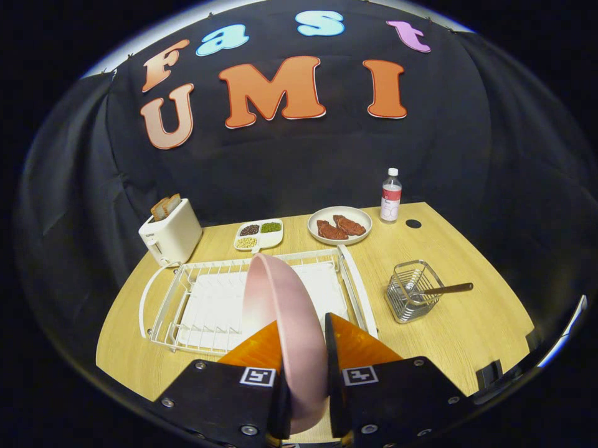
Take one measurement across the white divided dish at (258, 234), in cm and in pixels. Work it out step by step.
Physical size: about 15.9 cm
Edges: (234, 239), (283, 233)
Size in pixels = sqrt((283 - 234)^2 + (239 - 233)^2) = 49 px
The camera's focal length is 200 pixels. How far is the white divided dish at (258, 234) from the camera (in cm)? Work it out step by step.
Depth = focal length * physical size / size in pixels = 200 * 15.9 / 49 = 64.9 cm
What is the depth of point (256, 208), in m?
0.81
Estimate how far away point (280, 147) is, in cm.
65.4
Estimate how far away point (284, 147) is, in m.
0.66
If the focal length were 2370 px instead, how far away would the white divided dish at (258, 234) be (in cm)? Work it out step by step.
Depth = focal length * physical size / size in pixels = 2370 * 15.9 / 49 = 769.0 cm
